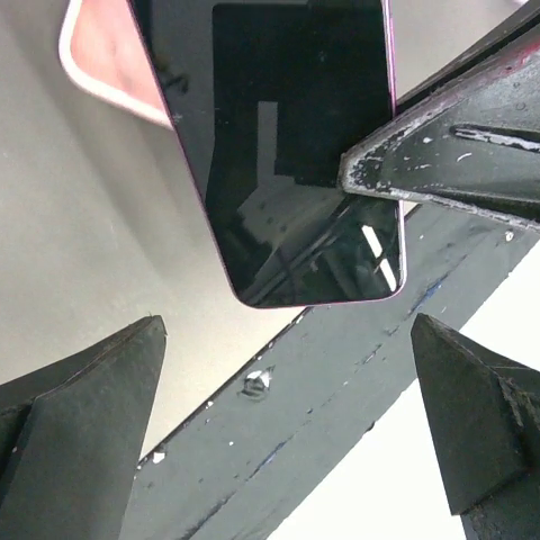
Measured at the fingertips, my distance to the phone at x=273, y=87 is 0.076 meters.
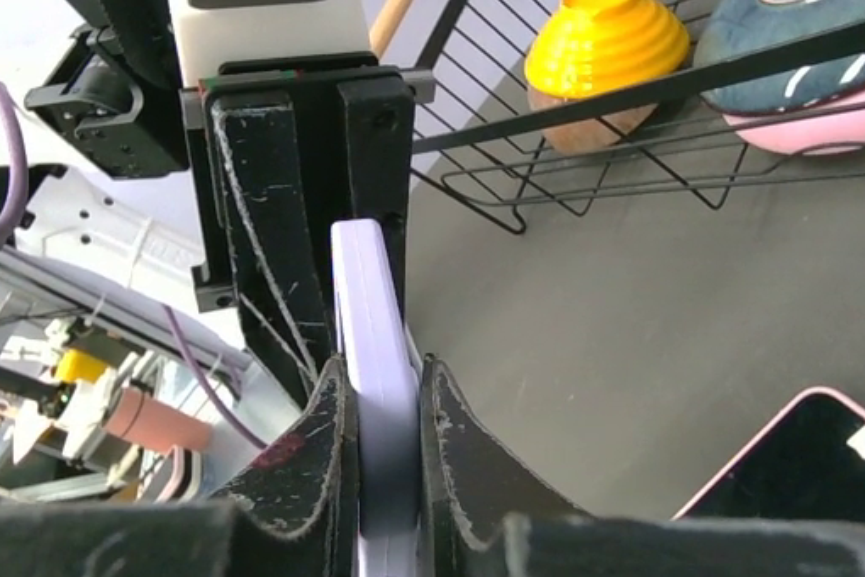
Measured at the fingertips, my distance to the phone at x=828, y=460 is 0.248 meters.
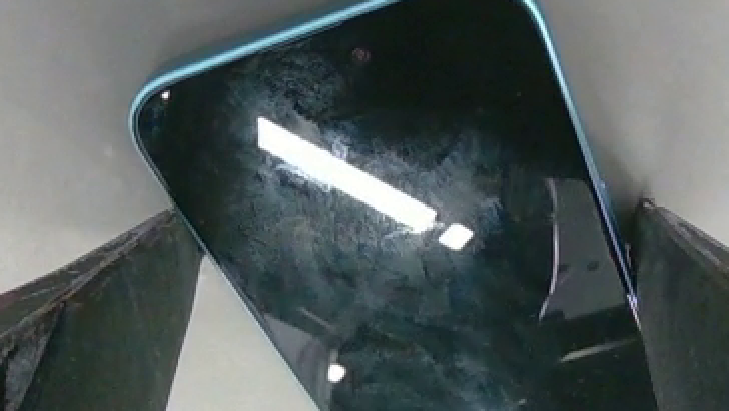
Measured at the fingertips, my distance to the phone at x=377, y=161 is 0.021 meters.
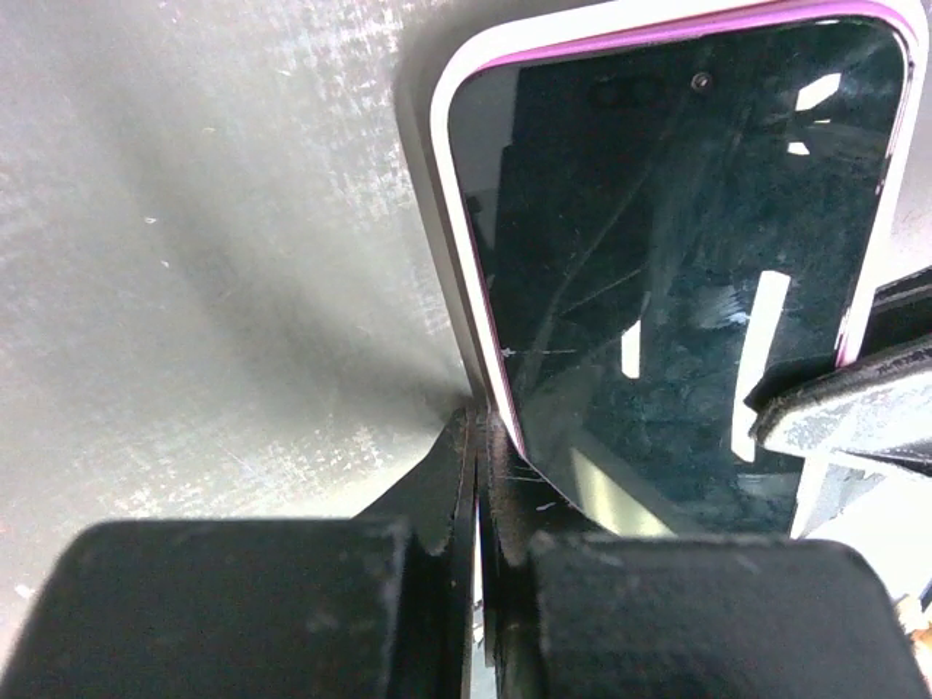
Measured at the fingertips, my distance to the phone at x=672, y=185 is 0.074 meters.
